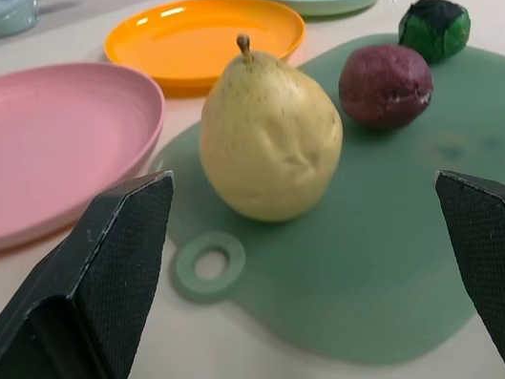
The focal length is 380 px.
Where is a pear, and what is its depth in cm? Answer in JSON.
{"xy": [271, 133], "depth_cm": 15.7}
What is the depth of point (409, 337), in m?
0.151
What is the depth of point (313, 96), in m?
0.169
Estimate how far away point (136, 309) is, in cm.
7.4
